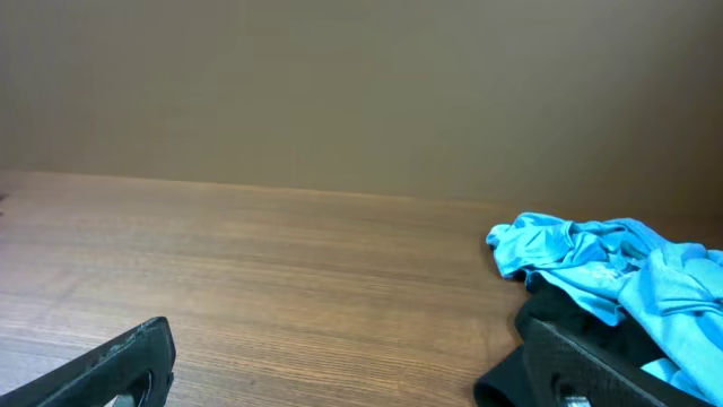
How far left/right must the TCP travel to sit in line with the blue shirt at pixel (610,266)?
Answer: 25.7 cm right
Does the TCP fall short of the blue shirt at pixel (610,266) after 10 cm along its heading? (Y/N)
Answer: Y
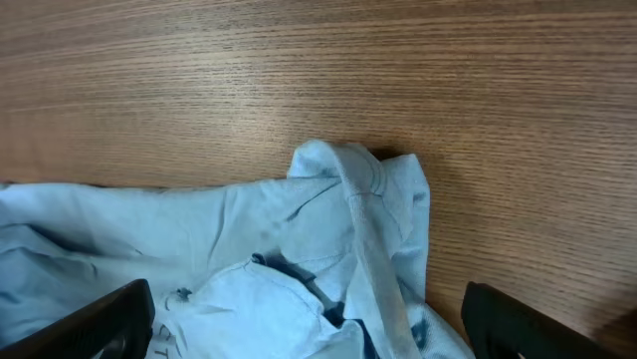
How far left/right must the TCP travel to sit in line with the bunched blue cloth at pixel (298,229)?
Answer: 1.1 cm left
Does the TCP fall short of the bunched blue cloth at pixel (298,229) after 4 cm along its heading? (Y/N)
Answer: Y
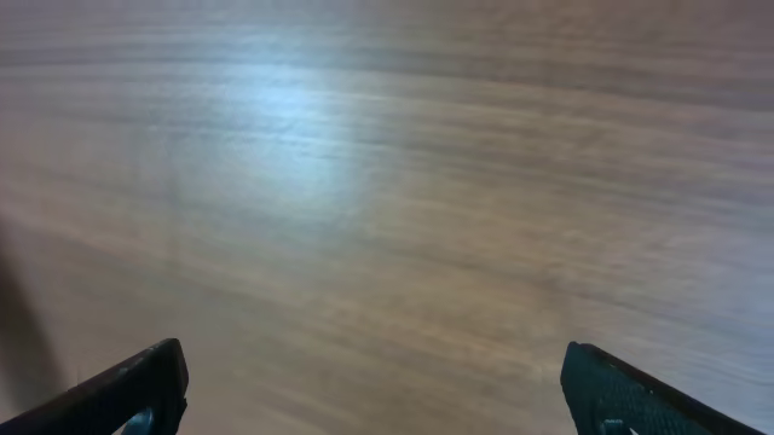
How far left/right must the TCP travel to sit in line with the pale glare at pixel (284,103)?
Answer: 6.3 cm left
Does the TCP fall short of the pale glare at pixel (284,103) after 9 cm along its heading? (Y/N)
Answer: Y
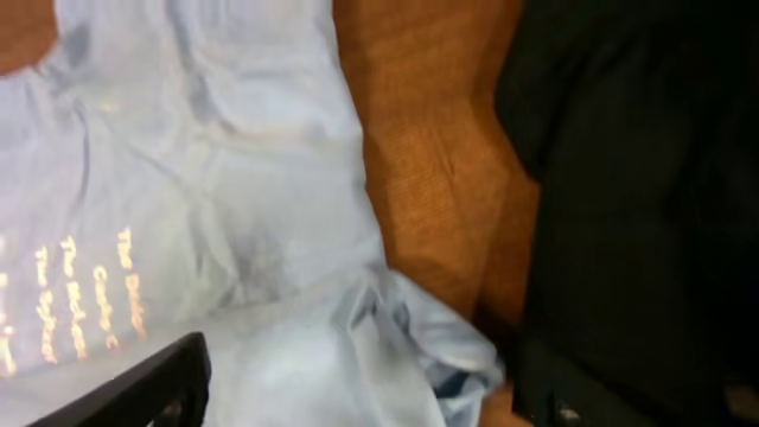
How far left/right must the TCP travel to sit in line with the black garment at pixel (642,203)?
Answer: 9.9 cm right
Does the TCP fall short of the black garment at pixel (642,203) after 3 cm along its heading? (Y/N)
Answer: Y
